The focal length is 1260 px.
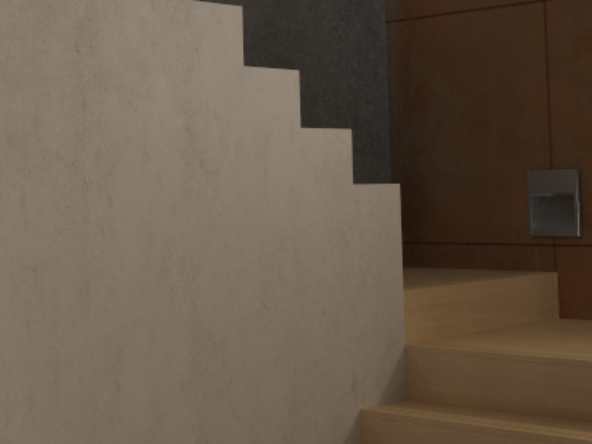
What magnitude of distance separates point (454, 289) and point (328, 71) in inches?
47.5

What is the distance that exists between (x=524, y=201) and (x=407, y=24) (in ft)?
3.11

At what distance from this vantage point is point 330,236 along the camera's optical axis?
4.05 metres

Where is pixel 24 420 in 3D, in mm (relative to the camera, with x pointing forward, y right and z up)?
(3161, -675, -492)

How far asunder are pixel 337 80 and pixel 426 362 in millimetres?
1512

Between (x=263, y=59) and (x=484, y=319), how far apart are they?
1.31m

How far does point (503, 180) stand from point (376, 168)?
583 mm

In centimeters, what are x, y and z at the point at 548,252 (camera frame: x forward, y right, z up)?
(509, 99, -12)

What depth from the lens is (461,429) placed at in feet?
12.8

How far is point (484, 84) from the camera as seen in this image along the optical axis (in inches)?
207

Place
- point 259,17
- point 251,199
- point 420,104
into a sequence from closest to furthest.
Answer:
point 251,199 < point 259,17 < point 420,104

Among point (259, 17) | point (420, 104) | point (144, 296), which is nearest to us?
point (144, 296)

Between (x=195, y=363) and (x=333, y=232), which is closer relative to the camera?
(x=195, y=363)

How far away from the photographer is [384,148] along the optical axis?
556 centimetres

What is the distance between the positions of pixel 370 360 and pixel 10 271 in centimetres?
147

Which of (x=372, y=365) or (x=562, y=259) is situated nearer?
(x=372, y=365)

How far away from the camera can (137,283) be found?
3436 mm

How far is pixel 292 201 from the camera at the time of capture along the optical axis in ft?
12.8

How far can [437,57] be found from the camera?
5.40 metres

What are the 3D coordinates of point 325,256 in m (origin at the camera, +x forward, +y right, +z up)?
(4.02, 0.09, -0.11)

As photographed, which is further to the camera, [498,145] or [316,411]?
[498,145]

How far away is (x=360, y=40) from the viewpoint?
544cm

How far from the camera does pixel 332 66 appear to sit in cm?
530
